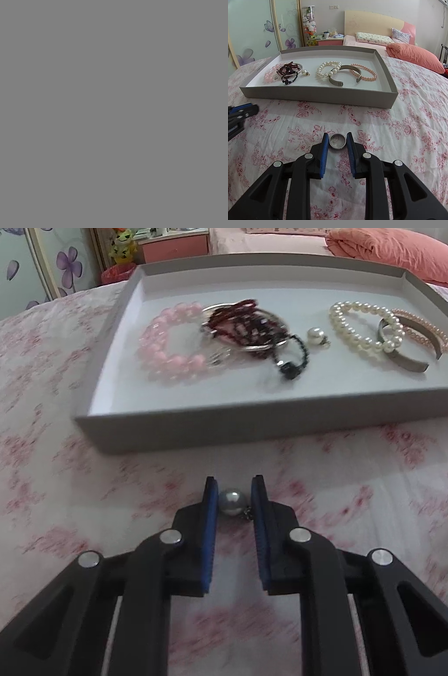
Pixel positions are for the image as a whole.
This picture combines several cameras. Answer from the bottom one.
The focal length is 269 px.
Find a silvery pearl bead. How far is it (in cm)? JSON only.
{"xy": [232, 500], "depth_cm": 11.8}
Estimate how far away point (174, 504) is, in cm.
12.5
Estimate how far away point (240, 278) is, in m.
0.257
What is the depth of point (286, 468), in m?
0.135
